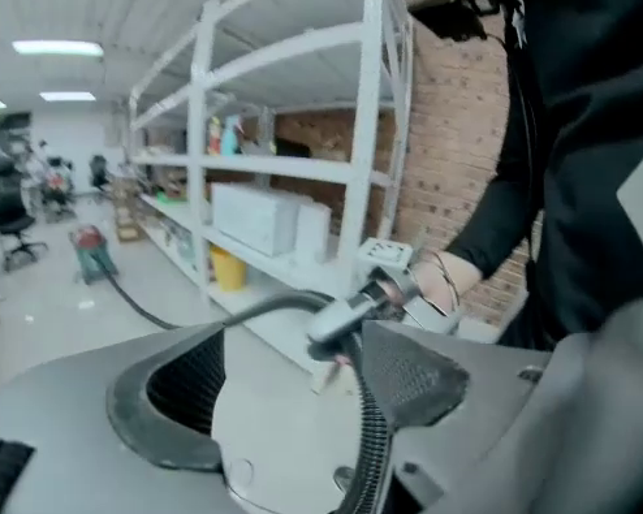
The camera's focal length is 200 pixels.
<question>Could you work out the distance between pixel column 439, row 111 and pixel column 342, row 266? Give it in cm. No need to be exact.</question>
<answer>100</answer>
<question>150 centimetres — is pixel column 290, row 108 closer than that to the camera?</question>
<answer>yep</answer>
<question>Does pixel column 342, row 266 or pixel column 457, row 214 sit farther from the camera?</question>
<answer>pixel column 457, row 214</answer>
<question>If I'm looking through this camera, how far away is pixel column 357, row 216? Give it in cm. No need to be exact.</question>
<answer>57</answer>
<question>Which has the larger distance to the camera, pixel column 124, row 279 or pixel column 439, row 111?</question>
<answer>pixel column 124, row 279</answer>
